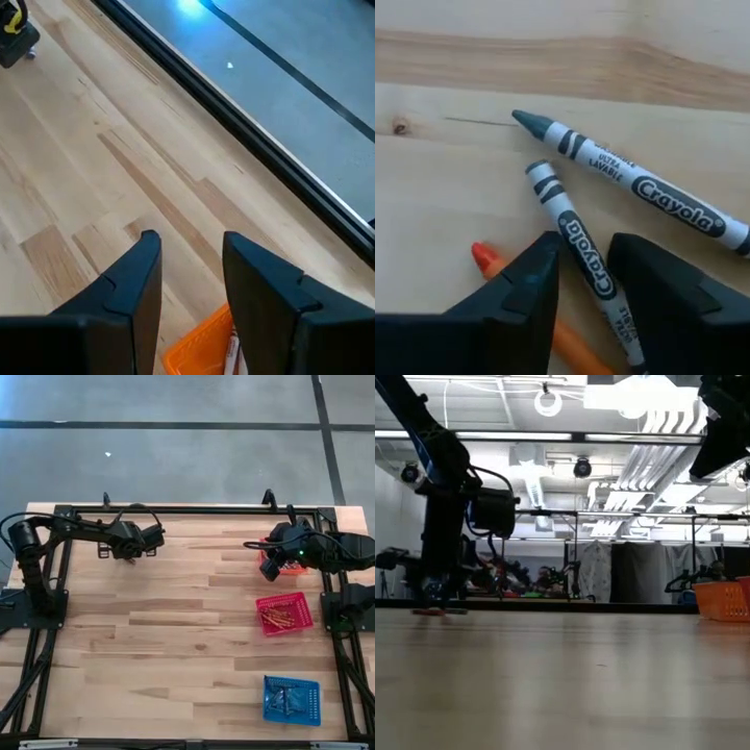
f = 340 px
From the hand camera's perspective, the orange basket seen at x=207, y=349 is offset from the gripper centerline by 18.0 cm down.
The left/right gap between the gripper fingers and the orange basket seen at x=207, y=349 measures 2.4 cm right.
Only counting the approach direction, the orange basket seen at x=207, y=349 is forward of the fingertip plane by 12.9 cm.
